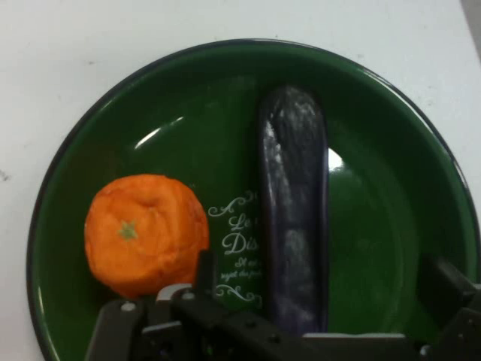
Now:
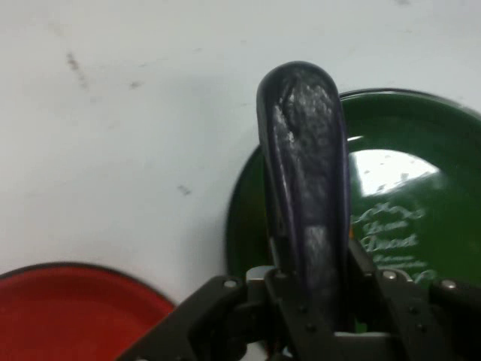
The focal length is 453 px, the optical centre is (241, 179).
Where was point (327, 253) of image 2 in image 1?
moved
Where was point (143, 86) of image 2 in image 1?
out of view
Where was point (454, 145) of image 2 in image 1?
[345, 115]
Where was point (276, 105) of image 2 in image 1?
moved
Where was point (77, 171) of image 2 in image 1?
out of view
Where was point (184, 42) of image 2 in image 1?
out of view
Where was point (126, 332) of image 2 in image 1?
out of view
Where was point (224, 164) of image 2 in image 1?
[53, 138]
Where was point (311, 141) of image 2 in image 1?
moved
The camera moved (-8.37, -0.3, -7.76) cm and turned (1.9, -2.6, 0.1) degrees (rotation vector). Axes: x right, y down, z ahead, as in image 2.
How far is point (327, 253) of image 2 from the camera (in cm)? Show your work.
Match in image 1: it moved, so can't triangulate
Depth by eye ≈ 16.7 cm
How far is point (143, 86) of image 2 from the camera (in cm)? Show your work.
Match in image 1: out of view, so can't triangulate
Depth by eye ≈ 37.3 cm
